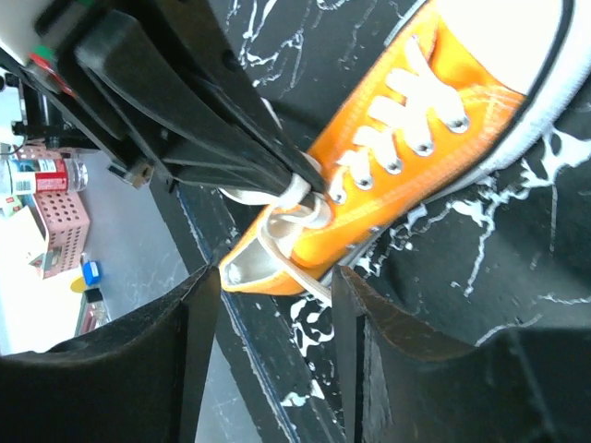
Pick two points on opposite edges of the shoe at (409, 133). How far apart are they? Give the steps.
Physical size: about 7.6 cm
Opposite edges: (361, 82), (461, 187)
Size in pixels = sqrt((461 - 361)^2 + (187 - 82)^2) = 145 px
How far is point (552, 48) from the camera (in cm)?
14.3
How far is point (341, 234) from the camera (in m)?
0.214
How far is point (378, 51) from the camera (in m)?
0.245
